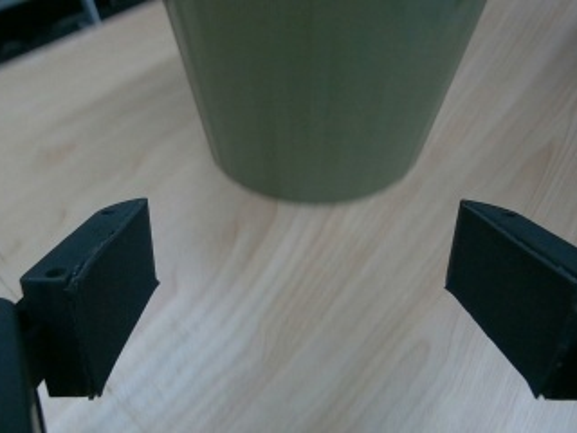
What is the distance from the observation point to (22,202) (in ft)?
0.86

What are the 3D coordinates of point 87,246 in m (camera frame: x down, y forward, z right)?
(0.006, 0.076, -0.040)

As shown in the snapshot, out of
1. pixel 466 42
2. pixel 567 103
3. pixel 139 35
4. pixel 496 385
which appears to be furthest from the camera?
pixel 139 35

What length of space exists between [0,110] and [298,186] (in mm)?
294

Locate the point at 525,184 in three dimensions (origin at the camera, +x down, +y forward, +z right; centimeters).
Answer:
(-2.1, 26.8, 15.9)

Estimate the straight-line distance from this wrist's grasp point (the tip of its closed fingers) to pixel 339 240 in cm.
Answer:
12.8

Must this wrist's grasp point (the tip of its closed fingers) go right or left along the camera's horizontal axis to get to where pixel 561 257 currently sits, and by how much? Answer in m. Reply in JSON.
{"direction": "right", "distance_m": 0.044}

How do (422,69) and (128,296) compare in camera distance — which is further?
(422,69)

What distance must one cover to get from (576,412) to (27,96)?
1.504 feet

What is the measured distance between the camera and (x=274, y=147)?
0.727 ft

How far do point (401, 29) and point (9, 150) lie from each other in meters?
0.30

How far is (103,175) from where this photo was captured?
0.916 feet

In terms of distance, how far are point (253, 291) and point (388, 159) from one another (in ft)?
0.37

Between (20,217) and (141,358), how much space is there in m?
0.14

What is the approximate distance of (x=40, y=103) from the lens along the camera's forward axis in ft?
1.14

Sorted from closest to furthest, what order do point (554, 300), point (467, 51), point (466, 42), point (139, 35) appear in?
point (554, 300)
point (466, 42)
point (467, 51)
point (139, 35)

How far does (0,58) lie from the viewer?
5.824ft

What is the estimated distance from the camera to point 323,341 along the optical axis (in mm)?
198

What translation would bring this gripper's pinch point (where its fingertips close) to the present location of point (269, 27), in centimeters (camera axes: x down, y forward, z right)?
(-8.7, 5.0, -1.2)

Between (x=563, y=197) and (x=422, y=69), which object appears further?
(x=563, y=197)

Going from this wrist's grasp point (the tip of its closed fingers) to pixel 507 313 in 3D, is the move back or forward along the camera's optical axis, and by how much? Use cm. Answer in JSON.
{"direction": "back", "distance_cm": 3.3}

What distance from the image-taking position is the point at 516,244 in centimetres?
7.8

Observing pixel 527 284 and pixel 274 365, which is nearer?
pixel 527 284

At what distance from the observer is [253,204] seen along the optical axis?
10.15 inches

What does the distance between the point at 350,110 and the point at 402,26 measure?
45 millimetres

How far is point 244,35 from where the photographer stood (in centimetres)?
17.2

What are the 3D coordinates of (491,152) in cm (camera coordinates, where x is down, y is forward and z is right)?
(-4.7, 29.1, 14.7)
